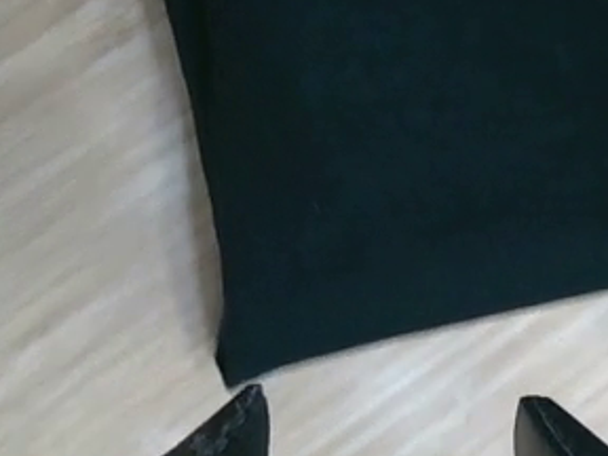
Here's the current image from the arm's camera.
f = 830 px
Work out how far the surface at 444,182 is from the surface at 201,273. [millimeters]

75 mm.

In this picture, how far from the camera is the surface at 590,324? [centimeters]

29.4 cm.

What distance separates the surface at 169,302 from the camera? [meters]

0.238 m.

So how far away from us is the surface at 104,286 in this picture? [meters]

0.230 m.

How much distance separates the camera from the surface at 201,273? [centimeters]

23.7 cm.

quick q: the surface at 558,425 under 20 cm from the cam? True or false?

True.

